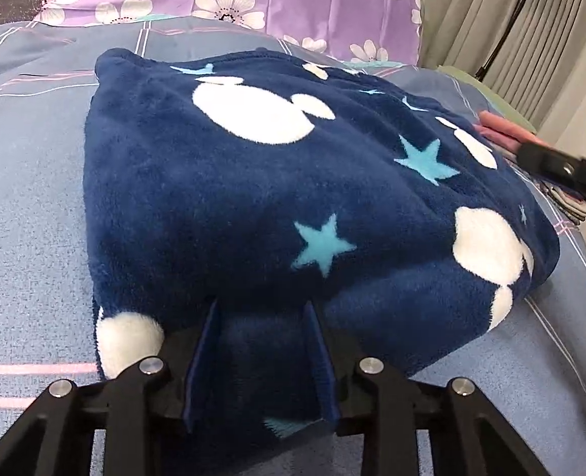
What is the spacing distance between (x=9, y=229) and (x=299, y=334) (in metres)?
0.158

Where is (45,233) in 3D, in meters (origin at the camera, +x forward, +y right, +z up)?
(0.124, -0.126, 0.001)

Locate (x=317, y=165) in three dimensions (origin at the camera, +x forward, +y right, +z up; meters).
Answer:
(0.146, 0.012, 0.034)

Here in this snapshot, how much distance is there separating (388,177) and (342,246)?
0.057 metres

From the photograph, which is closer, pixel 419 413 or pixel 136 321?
pixel 419 413

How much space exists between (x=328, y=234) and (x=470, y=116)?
914mm

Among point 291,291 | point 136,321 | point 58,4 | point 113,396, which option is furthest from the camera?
point 58,4

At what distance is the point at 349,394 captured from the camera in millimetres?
73

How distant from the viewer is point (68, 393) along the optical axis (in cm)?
5.7

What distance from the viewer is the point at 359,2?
0.966 meters

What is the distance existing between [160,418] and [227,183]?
0.087m

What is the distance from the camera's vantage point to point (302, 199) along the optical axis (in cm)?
13.0

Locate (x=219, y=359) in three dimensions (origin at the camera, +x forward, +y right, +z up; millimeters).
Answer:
(102, -25, -43)

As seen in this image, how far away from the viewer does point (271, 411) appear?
0.100m

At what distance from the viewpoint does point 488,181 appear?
22.7 centimetres

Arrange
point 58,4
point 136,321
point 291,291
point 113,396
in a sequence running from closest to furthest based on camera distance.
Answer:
1. point 113,396
2. point 136,321
3. point 291,291
4. point 58,4

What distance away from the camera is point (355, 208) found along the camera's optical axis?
0.139 m

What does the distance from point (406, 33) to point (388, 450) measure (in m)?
1.494

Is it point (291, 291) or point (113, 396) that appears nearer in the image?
point (113, 396)

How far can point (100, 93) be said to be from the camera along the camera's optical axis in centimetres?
13.6

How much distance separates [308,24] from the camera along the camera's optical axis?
0.917 m

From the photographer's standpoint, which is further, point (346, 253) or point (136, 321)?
point (346, 253)

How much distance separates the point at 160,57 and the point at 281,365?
548 mm
